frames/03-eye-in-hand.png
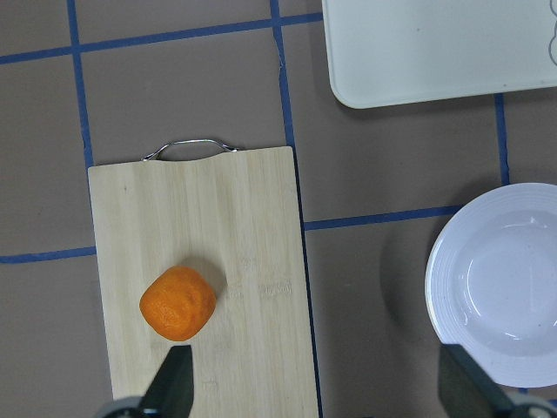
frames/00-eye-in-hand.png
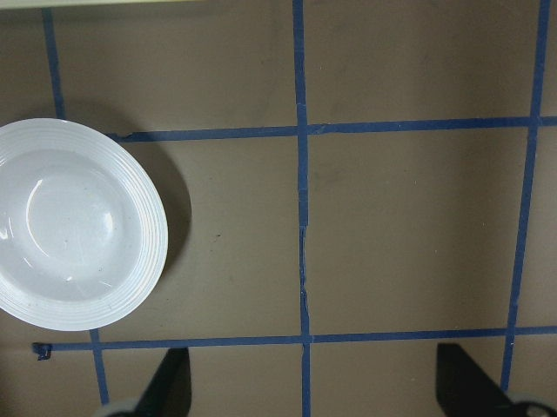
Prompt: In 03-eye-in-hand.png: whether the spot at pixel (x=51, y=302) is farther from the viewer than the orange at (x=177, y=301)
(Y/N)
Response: Y

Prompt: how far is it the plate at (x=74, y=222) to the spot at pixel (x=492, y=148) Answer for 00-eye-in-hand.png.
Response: roughly 17.6 inches

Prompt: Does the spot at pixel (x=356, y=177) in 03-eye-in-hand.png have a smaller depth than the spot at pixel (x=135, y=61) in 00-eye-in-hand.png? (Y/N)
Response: N

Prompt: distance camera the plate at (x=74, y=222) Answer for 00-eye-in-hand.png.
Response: roughly 16.9 inches

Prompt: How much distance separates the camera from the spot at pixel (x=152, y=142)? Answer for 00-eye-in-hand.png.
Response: roughly 16.3 inches

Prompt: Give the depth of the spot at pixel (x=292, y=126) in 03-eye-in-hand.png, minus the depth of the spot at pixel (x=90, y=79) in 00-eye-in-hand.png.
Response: 2.7 inches

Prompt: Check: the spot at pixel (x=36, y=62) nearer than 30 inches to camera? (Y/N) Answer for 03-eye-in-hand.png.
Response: Y

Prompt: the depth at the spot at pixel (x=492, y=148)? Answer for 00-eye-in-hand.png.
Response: roughly 16.4 inches

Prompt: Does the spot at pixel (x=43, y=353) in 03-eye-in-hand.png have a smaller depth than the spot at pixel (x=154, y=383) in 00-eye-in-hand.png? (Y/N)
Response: N

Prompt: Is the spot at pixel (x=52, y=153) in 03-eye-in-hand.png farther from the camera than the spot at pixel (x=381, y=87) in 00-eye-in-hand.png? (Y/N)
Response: Y

